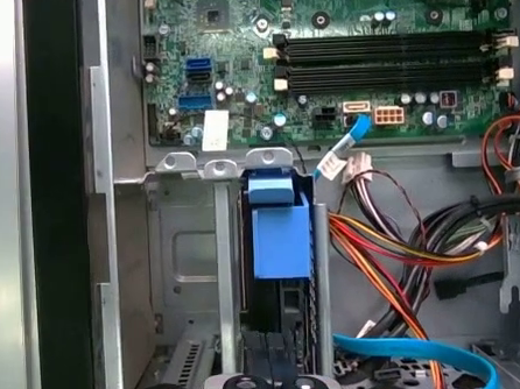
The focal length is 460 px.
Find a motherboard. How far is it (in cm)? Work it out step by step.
Position in the image: (300, 13)
Edge pixels: (143, 19), (510, 19)
Size in pixels = 510 - 143 = 367 px
Actual size ≈ 24.6 cm
Depth = focal length * actual size / size in pixels = 460 * 24.6 / 367 = 30.8 cm
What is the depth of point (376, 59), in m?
0.305
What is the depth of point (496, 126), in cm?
30.3
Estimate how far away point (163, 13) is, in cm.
31.5
